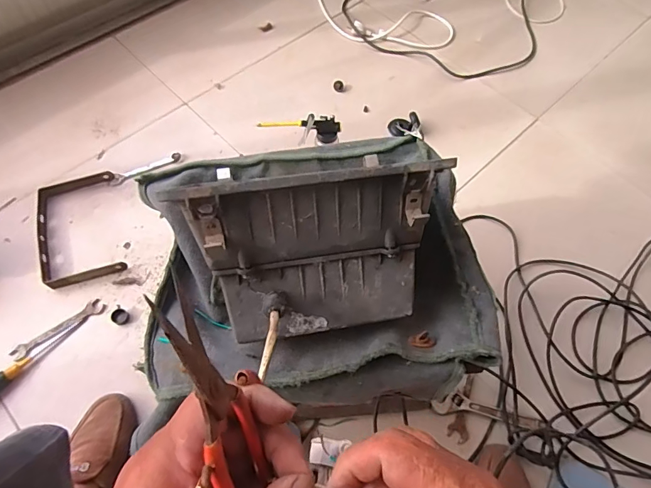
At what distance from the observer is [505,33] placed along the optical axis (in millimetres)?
1114

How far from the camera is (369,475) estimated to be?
209mm

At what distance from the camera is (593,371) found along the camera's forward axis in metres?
0.74

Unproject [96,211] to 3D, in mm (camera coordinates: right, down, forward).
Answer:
(-454, -65, 885)

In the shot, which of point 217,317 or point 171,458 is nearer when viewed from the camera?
point 171,458

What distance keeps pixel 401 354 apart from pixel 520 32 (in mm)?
1047

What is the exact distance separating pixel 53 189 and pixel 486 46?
3.462ft

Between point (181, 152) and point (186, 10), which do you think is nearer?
point (181, 152)

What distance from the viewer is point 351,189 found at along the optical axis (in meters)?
0.38

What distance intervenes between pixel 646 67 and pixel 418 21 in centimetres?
60.5

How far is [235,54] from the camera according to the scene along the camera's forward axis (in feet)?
3.45

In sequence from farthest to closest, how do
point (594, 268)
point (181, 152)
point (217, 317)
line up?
1. point (181, 152)
2. point (594, 268)
3. point (217, 317)

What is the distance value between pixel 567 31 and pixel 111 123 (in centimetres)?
116.5

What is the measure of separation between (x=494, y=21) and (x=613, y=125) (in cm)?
40.9

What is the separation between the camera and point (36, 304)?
79.9 cm

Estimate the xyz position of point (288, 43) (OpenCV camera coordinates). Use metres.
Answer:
(-0.089, -0.495, 1.075)

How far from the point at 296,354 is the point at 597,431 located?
1.847 feet

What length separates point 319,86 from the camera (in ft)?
3.35

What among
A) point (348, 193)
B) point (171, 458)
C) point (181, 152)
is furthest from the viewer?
point (181, 152)

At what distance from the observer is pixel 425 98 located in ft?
3.27

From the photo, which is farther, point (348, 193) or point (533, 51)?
point (533, 51)

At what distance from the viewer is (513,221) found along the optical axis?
0.89 m

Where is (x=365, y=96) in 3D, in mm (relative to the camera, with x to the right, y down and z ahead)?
(96, -347, 1017)
